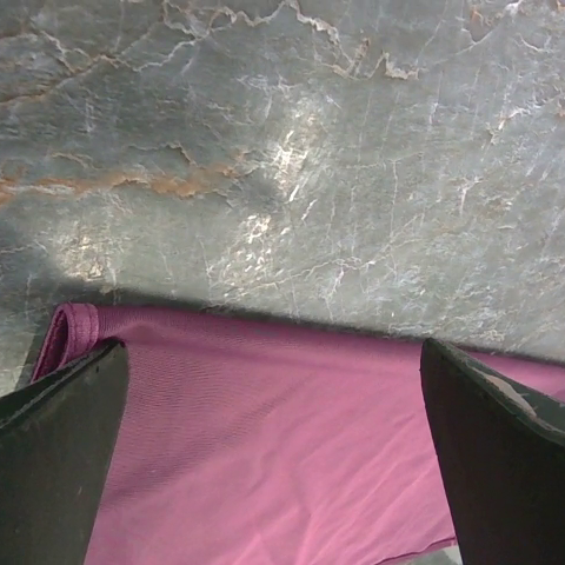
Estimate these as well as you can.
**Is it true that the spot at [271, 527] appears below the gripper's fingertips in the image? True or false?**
True

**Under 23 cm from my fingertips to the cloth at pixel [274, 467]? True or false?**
True

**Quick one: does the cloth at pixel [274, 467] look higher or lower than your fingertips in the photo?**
Lower

